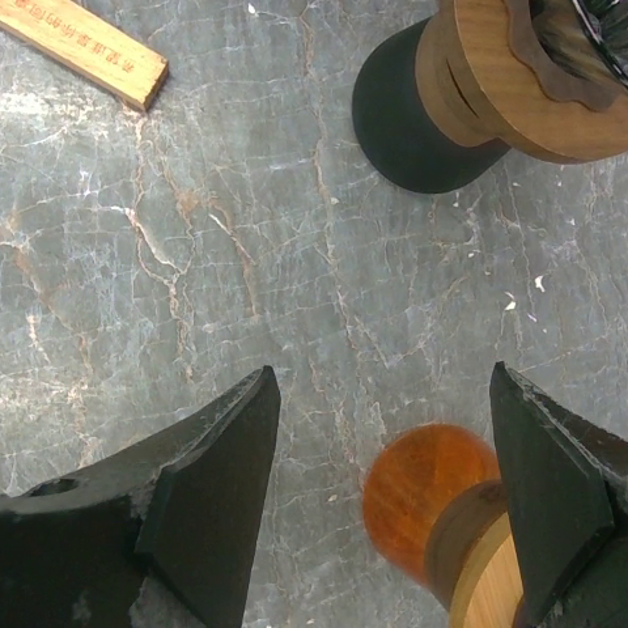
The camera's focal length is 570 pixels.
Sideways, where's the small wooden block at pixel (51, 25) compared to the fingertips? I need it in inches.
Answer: Left: 5.9 in.
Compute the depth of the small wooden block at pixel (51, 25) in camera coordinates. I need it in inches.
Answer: 9.9 in.
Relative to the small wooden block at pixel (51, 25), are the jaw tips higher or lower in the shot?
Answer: Lower.
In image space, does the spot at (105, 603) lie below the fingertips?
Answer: Yes.
